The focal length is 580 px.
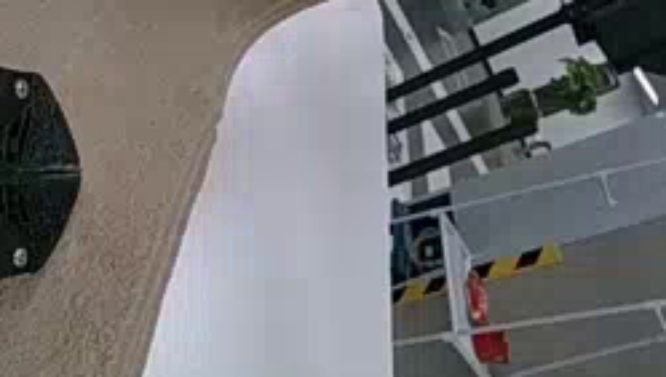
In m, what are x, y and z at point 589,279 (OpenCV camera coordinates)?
(0.901, 0.320, 2.168)

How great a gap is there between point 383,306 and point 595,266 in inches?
77.74

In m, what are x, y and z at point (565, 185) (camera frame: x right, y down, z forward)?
(0.911, -0.013, 2.400)

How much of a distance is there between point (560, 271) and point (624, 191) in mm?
382

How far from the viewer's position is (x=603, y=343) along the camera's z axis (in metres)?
1.988

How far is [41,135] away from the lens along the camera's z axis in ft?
0.573

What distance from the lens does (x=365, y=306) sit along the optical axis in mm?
419

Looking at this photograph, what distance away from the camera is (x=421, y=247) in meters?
2.704

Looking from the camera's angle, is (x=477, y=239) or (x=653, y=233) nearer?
(x=653, y=233)

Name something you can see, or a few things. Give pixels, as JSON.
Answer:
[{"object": "towel", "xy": [140, 12]}]

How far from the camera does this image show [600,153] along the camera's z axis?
2.558 meters

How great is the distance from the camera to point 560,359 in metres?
2.005

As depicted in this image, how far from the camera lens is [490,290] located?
92.40 inches

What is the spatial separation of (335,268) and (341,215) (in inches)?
2.08

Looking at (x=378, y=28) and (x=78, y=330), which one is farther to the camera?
(x=378, y=28)

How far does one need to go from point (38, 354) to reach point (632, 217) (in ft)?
7.828

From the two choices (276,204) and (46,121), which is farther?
(276,204)

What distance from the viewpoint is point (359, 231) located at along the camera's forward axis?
458 mm
